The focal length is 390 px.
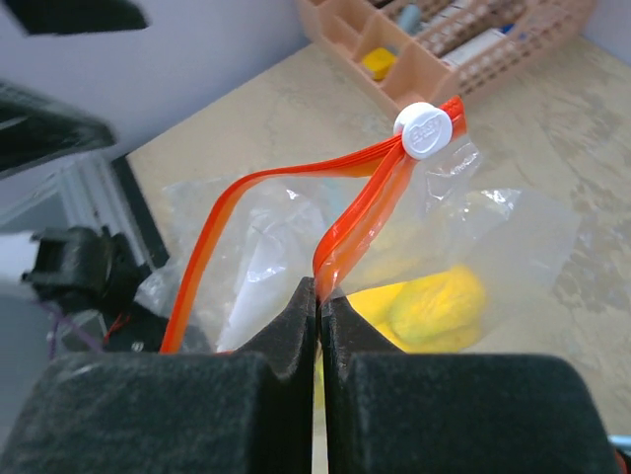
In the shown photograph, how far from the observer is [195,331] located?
50.7 centimetres

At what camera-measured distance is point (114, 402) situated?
0.03 meters

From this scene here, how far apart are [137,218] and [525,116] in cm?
60.0

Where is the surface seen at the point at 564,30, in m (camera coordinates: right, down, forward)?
(0.352, -0.307, 0.554)

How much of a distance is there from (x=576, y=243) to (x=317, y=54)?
1.650ft

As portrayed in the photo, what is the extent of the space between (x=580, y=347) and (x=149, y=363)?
0.49 metres

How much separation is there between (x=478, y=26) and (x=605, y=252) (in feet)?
1.21

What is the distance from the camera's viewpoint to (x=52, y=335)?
535 mm

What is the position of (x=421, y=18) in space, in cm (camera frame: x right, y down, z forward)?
(15.5, -34.8, 59.7)

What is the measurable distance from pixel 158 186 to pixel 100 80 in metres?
0.18

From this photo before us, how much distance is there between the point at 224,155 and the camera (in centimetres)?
62.5

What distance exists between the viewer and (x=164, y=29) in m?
0.58

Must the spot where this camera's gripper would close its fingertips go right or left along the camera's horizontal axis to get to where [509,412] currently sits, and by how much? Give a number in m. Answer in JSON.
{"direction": "right", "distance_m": 0.016}

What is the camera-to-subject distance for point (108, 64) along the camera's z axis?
57.6 centimetres

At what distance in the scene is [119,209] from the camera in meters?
0.61

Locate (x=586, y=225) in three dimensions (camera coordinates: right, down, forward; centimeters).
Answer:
(32.2, -2.0, 46.7)

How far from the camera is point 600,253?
1.479 ft

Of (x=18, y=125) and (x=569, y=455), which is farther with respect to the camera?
(x=18, y=125)

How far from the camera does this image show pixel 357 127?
0.59 m

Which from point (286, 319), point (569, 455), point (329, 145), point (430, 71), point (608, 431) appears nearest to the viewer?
point (569, 455)

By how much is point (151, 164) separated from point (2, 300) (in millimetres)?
306

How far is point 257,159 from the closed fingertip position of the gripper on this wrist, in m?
0.49

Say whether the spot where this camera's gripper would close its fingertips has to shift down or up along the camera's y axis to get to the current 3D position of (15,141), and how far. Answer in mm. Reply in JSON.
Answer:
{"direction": "up", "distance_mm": 62}

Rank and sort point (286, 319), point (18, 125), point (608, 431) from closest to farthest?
point (286, 319)
point (18, 125)
point (608, 431)

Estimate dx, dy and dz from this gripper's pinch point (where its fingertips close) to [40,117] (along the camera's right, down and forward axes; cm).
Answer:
(-12.1, -7.0, 1.7)

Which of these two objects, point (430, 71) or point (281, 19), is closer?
point (430, 71)

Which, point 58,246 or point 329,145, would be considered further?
point 329,145
